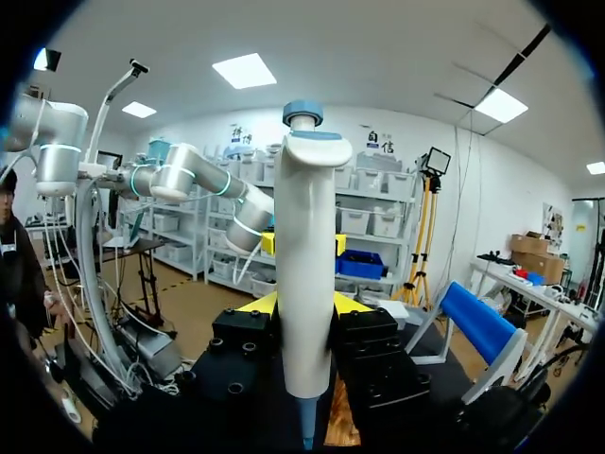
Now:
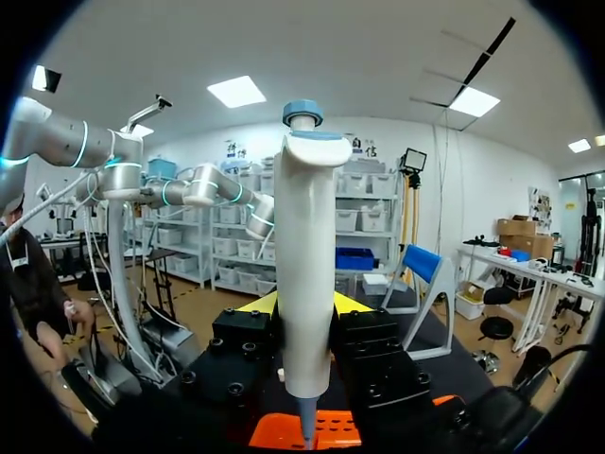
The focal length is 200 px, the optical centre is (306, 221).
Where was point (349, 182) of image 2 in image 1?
[363, 178]
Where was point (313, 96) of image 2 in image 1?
[329, 82]
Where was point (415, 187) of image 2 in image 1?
[434, 191]
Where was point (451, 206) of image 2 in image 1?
[467, 215]
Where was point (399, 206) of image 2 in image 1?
[416, 211]
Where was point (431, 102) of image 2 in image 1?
[457, 101]
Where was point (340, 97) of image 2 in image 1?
[359, 85]
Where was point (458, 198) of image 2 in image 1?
[475, 207]
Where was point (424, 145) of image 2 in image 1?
[446, 146]
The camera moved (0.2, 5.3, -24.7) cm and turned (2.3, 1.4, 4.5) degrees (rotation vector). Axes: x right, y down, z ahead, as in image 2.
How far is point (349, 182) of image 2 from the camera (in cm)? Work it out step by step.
Match in image 1: (363, 178)
Lens distortion: small
With the camera's turn undone = (363, 178) rotated by (-2.3, -1.4, -4.5) degrees = (354, 183)
Parallax in x = 354 − 349 = 5 px, too small to triangulate
Depth ≈ 219.1 cm
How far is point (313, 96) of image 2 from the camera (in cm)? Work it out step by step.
Match in image 1: (329, 82)
Lens distortion: too large to triangulate
Depth ≈ 222.1 cm
